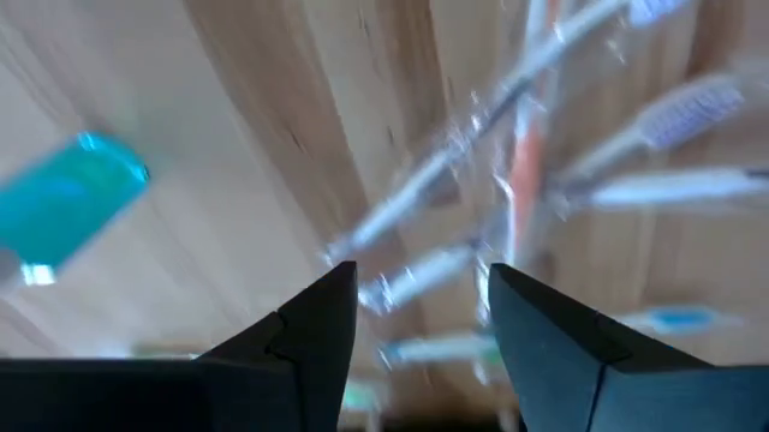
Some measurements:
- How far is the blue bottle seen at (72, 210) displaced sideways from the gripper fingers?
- Left by 0.134 metres.
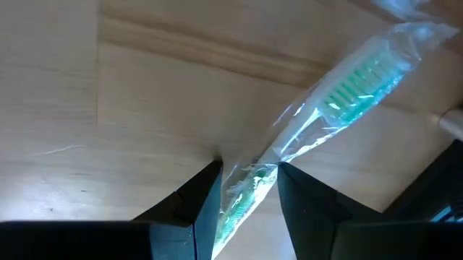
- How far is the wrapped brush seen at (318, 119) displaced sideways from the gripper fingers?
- Right by 0.021 metres.
